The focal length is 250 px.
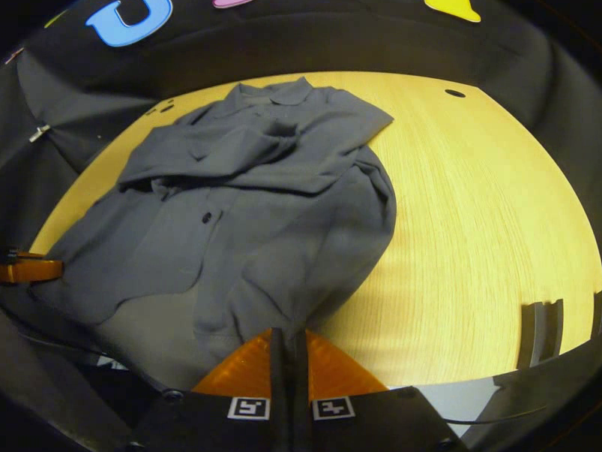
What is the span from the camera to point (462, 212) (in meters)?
0.23

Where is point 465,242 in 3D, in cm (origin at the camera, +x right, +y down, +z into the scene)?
(16.6, 1.8, 20.1)

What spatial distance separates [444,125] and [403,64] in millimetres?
341

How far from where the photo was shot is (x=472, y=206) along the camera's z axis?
22.8cm

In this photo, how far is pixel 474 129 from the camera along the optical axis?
12.98 inches

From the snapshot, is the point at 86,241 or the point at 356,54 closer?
the point at 86,241

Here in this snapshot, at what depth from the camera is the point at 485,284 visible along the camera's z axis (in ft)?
0.55

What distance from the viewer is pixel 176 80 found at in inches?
23.57

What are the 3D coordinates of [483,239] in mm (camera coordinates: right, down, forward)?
(194, 14, 199)

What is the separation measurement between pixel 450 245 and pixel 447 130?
0.905ft

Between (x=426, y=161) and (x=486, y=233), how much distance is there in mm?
140

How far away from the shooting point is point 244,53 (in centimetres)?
50.9

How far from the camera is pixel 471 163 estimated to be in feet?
0.92

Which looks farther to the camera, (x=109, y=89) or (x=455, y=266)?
(x=109, y=89)

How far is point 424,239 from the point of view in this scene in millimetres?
210

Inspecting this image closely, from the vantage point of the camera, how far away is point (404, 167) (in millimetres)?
282

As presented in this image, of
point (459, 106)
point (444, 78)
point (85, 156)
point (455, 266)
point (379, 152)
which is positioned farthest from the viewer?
point (85, 156)

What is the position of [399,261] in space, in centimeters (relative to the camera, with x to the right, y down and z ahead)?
(8.7, 3.5, 19.8)

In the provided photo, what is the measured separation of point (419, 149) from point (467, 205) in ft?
0.41

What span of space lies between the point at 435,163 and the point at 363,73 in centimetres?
48.3

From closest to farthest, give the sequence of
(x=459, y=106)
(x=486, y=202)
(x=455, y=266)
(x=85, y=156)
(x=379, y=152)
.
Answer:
(x=455, y=266)
(x=486, y=202)
(x=379, y=152)
(x=459, y=106)
(x=85, y=156)

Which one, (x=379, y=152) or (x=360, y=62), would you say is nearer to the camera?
(x=379, y=152)

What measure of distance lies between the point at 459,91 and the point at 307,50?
1.424 feet
